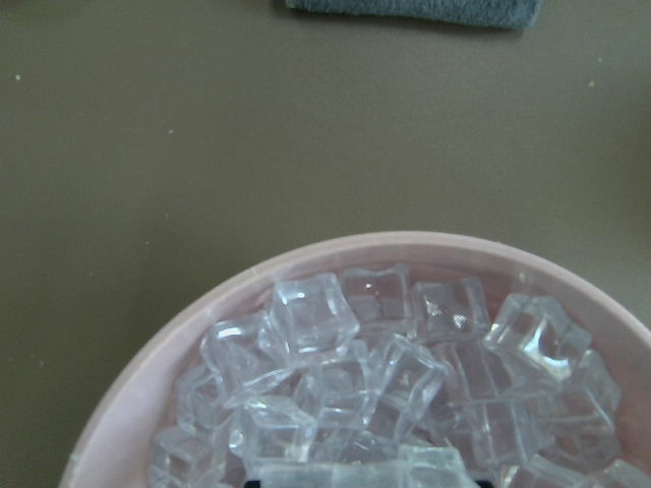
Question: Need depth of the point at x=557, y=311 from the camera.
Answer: The z-distance from the camera to the point at x=557, y=311 is 149 millimeters.

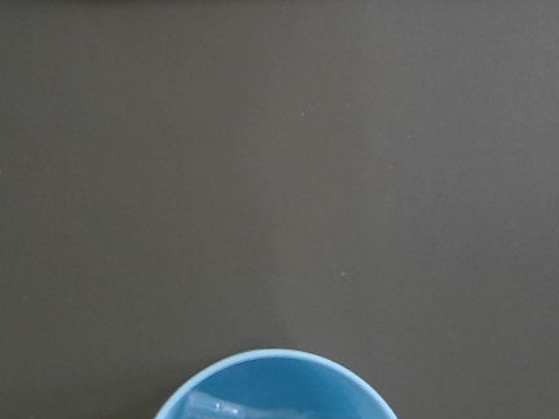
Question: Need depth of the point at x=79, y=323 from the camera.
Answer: The z-distance from the camera to the point at x=79, y=323 is 243 millimeters.

